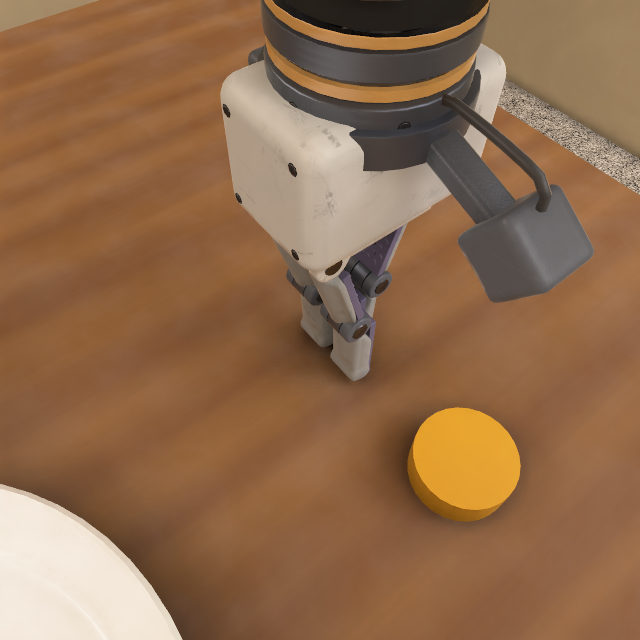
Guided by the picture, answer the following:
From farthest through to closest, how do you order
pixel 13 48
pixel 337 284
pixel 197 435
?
pixel 13 48, pixel 197 435, pixel 337 284

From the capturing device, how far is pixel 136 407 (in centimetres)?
28.4

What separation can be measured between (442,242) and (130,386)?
203mm

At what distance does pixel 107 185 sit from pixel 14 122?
105 mm

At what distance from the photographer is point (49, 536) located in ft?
0.725

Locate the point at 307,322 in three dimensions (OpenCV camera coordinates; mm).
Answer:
(-7, 1, 299)

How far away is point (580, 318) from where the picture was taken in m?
0.320

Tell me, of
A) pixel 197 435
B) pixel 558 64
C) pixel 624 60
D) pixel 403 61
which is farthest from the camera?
pixel 558 64

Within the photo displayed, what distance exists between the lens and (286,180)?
0.164 meters

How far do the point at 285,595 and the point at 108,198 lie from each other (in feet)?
0.877

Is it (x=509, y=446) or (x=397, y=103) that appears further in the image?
(x=509, y=446)

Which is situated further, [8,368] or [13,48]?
[13,48]

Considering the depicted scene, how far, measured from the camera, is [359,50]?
0.139 m

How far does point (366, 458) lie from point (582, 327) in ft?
0.484

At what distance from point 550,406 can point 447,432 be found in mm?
66

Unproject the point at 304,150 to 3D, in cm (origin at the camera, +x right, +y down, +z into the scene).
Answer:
(-0.4, -4.6, 15.2)

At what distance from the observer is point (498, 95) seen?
0.185 m

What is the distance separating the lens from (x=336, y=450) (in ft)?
0.894

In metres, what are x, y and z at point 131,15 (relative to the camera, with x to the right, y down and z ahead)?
(-0.168, -0.272, 0.502)

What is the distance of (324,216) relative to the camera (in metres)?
0.168

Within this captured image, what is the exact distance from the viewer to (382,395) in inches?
11.41

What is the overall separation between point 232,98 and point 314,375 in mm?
161

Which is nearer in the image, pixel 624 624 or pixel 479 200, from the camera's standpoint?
pixel 479 200
